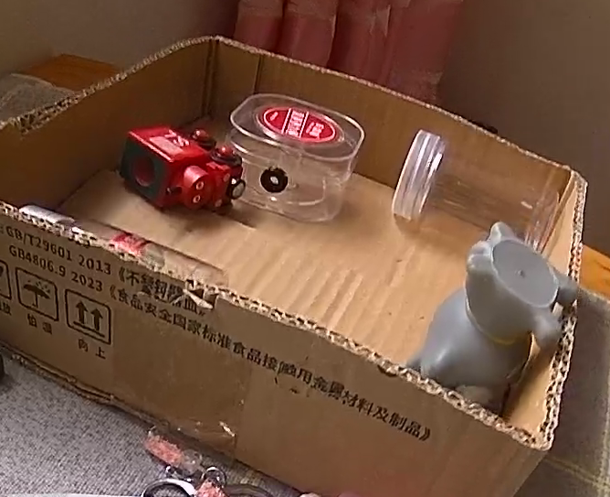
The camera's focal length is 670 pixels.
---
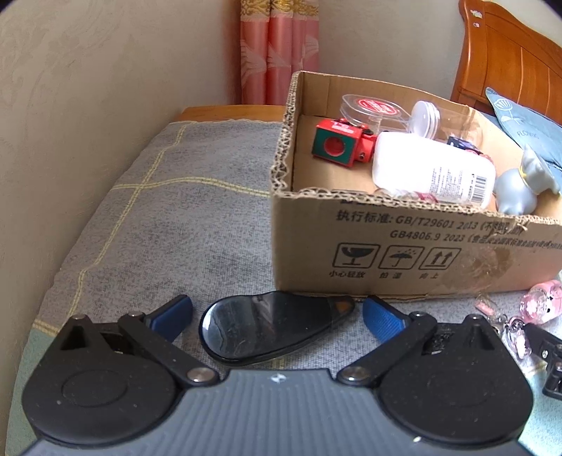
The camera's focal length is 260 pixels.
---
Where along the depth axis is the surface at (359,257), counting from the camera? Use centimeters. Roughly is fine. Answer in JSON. {"estimate_cm": 12}
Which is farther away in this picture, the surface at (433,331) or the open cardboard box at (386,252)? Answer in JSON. {"estimate": "open cardboard box at (386,252)"}
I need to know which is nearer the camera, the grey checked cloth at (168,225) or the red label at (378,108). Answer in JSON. {"estimate": "grey checked cloth"}
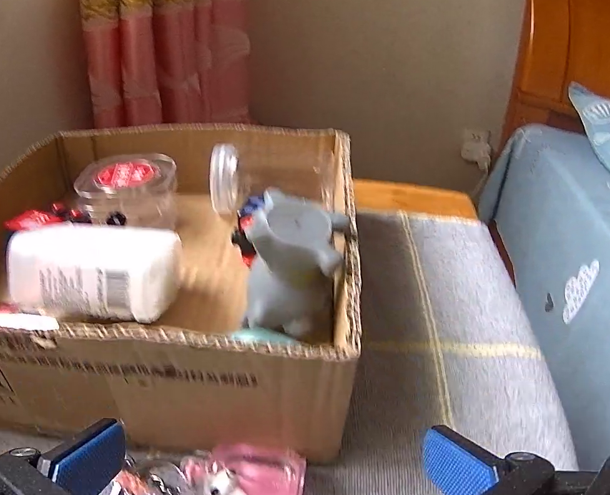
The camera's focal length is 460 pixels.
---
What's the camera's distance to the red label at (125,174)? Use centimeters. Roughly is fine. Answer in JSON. {"estimate_cm": 33}
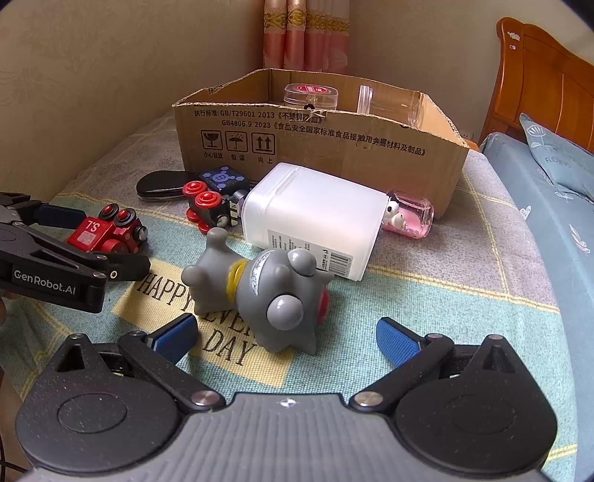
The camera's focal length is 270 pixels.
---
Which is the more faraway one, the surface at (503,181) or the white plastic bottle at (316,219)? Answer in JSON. {"estimate": "surface at (503,181)"}
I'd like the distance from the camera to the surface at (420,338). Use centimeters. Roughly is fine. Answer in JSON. {"estimate_cm": 10}
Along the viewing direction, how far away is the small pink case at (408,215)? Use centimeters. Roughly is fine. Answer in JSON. {"estimate_cm": 19}
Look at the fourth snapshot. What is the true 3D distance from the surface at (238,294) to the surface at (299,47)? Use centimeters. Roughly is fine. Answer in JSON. {"estimate_cm": 74}
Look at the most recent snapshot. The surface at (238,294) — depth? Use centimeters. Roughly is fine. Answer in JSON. {"estimate_cm": 12}
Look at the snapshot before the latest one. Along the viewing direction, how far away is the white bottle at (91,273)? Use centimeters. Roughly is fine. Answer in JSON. {"estimate_cm": 21}
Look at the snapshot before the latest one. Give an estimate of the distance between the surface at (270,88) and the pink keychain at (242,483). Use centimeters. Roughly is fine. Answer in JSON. {"estimate_cm": 127}
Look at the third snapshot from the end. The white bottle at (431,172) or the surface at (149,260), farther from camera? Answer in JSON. {"estimate": "surface at (149,260)"}
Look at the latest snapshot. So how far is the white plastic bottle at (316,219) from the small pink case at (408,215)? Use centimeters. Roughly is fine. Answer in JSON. {"estimate_cm": 8}
